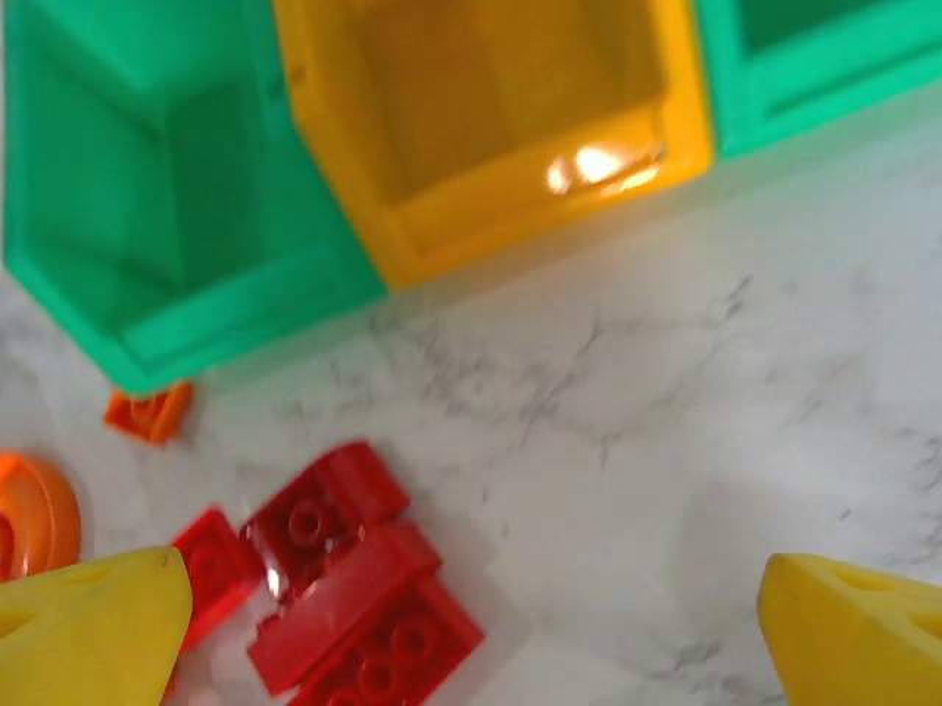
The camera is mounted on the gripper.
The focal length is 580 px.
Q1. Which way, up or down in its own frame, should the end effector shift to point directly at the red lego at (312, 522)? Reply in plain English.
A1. For pointing at the red lego at (312, 522), the required vertical shift in the tool frame is down.

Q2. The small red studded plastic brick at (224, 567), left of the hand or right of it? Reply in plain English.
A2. The small red studded plastic brick at (224, 567) is positioned to the gripper's left.

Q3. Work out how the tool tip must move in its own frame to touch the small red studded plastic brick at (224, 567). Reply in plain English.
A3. The hand-frame displacement from the fingertips to the small red studded plastic brick at (224, 567) is 3.6 inches left, 3.4 inches down and 3.5 inches forward.

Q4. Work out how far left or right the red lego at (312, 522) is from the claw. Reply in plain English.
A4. The lateral offset of the red lego at (312, 522) from the gripper fingertips is 2.3 inches left.

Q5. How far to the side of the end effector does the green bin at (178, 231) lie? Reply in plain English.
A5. I need to move sideways to line up with the green bin at (178, 231), and the move is 5.8 inches left.

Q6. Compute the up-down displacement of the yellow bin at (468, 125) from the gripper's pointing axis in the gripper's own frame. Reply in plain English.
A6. The TCP, moving up or down in the tool frame to center on the yellow bin at (468, 125), needs to go 2.3 inches up.

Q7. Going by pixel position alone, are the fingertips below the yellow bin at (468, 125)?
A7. Yes.

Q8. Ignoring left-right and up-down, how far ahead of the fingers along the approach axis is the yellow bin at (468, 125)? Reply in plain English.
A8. The forward distance from the fingertips along the approach axis to the yellow bin at (468, 125) is 7.9 inches.

